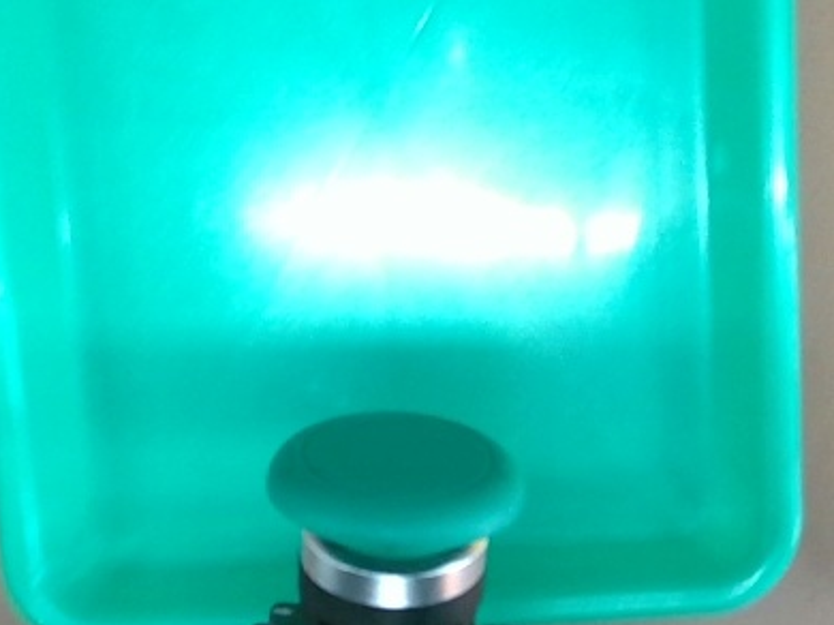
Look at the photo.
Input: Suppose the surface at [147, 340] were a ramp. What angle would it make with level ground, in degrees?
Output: 0 degrees
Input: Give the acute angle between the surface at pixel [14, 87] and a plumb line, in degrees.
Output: 30 degrees
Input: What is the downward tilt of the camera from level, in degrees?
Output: 88 degrees
